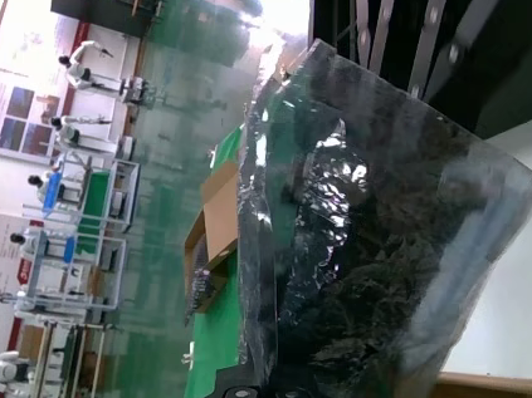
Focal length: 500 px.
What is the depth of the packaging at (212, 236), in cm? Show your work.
Actual span: about 39.0 cm
Edges: (192, 308), (233, 162)
Span in pixels = sqrt((233 - 192)^2 + (308 - 162)^2) = 152 px
Distance from the camera = focal length * actual span / span in pixels = 500 * 39.0 / 152 = 128.3 cm
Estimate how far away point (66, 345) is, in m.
5.930
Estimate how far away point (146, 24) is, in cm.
783.1
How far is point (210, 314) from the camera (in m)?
1.267
